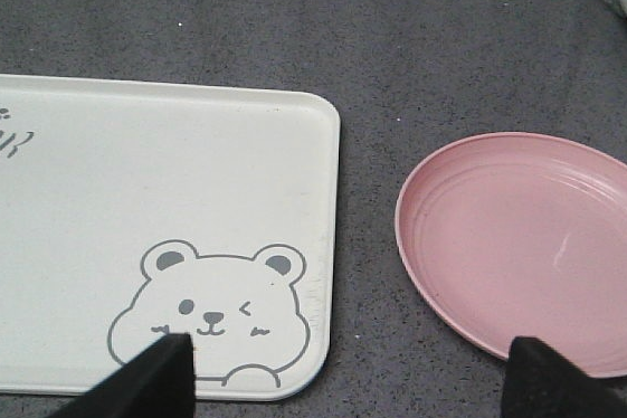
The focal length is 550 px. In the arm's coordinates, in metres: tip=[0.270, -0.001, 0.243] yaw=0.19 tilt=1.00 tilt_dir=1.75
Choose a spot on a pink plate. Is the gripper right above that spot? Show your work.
Pink plate: at (544, 244)
Where the gripper would land: below the image
Gap right in the image ≈ 0.139 m
Gap up in the image ≈ 0.175 m
Image right, in the arm's axes = (cos(yaw), sin(yaw)) = (cos(0.19), sin(0.19)) = (0.982, 0.189)
Image up, in the arm's axes = (-sin(yaw), cos(yaw)) = (-0.189, 0.982)
Move = gap right × image right + gap up × image up = 0.139 × (0.982, 0.189) + 0.175 × (-0.189, 0.982) = (0.103, 0.198) m
Target = tip + move = (0.270, -0.001) + (0.103, 0.198) = (0.373, 0.197) m
Distance to move = √(0.103² + 0.198²) = 0.223 m
Lined up (within 0.02 m)? 0.223 ≥ 0.02, so no
